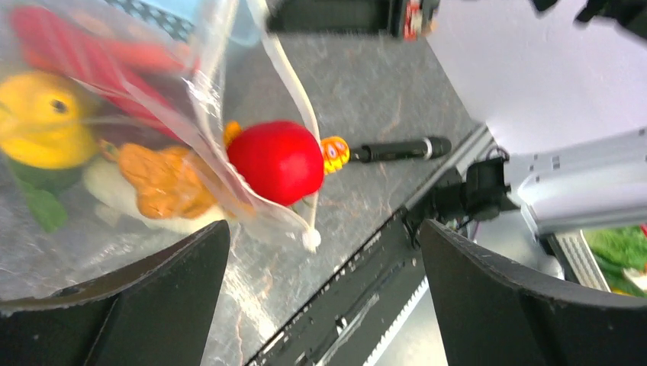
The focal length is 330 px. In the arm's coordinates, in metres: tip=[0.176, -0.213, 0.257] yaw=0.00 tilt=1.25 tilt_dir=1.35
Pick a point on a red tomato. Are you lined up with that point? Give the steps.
Red tomato: at (275, 150)
Spot straight below the gripper: (197, 260)
Offset right in the picture ≈ 0.010 m
Offset up in the picture ≈ 0.068 m
Picture right, in the arm's axes = (cos(yaw), sin(yaw)) = (cos(0.00), sin(0.00)) = (1.000, 0.000)
Picture up, in the arm's axes = (-sin(yaw), cos(yaw)) = (0.000, 1.000)
Move = offset right × picture right + offset up × picture up = 0.010 × (1.000, 0.000) + 0.068 × (0.000, 1.000) = (0.010, 0.068) m
Goal = tip + move = (0.176, -0.213) + (0.010, 0.068) = (0.186, -0.145) m
Length of the move = √(0.010² + 0.068²) = 0.069 m
Lined up (within 0.02 m)? 0.069 ≥ 0.02, so no
